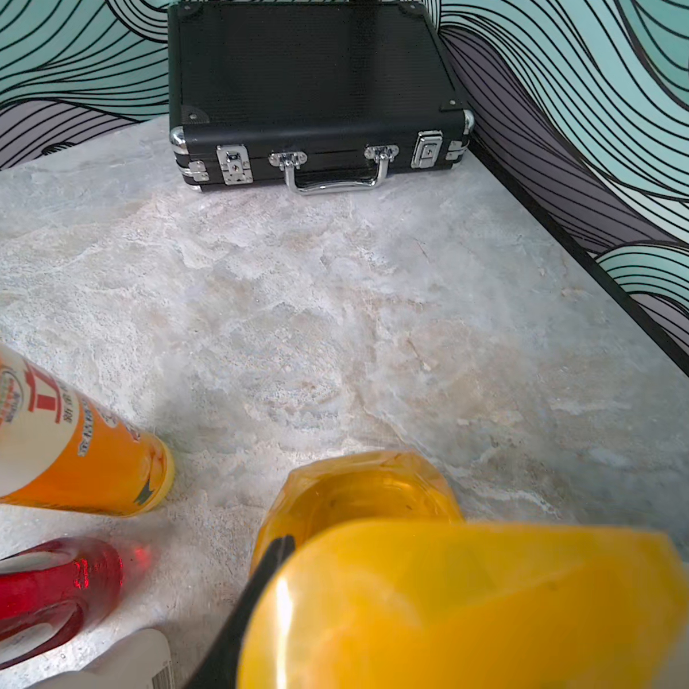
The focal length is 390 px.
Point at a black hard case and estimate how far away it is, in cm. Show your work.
Location: (324, 80)
Edge pixels: (170, 95), (458, 82)
Apparent size = sqrt((458 - 170)**2 + (95 - 82)**2) = 288 px
Actual size ~ 29.3 cm
Depth = focal length * actual size / apparent size = 390 * 29.3 / 288 = 39.7 cm
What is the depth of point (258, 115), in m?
0.366
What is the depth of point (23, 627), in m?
0.174
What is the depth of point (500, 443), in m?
0.330
